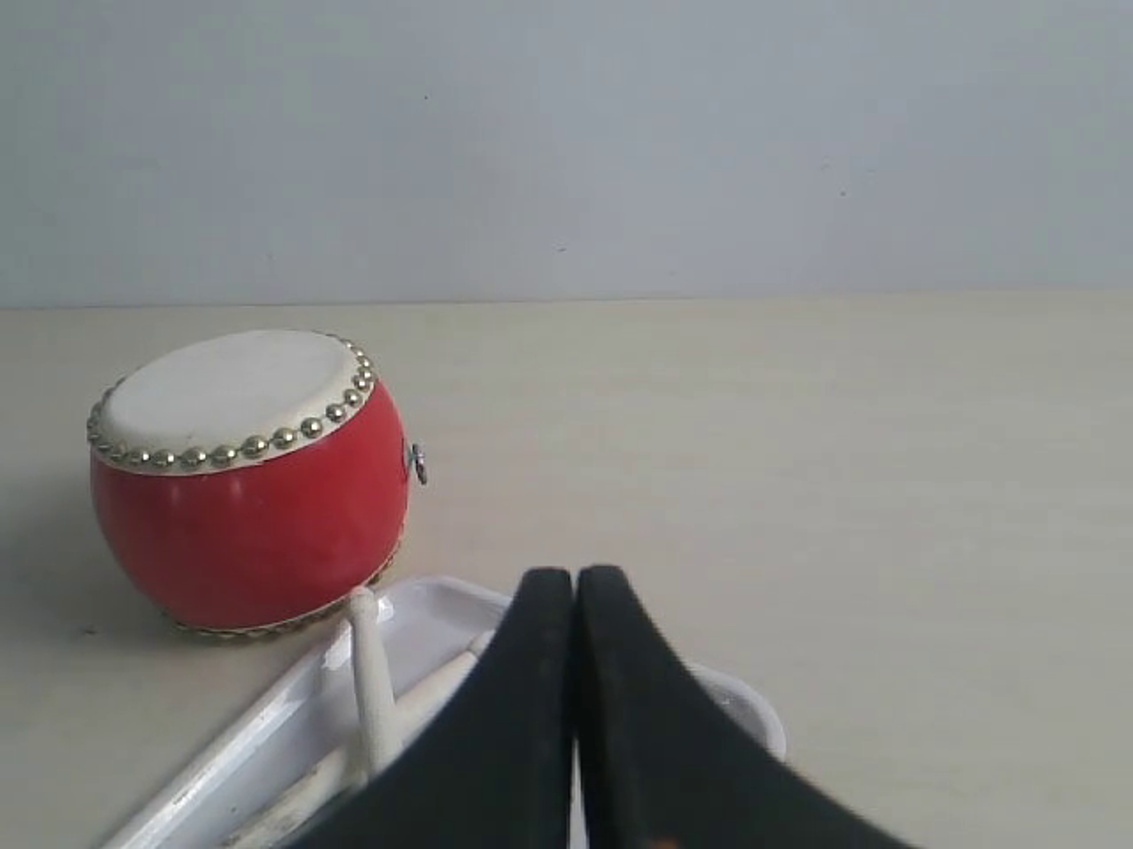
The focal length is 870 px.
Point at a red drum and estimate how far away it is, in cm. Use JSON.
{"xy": [246, 478], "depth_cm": 35.4}
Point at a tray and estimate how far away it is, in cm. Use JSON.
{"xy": [215, 777], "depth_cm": 32.6}
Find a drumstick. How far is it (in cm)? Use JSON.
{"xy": [369, 681], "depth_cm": 33.6}
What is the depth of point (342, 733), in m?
0.350
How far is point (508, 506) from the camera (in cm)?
47.8
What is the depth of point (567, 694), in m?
0.088
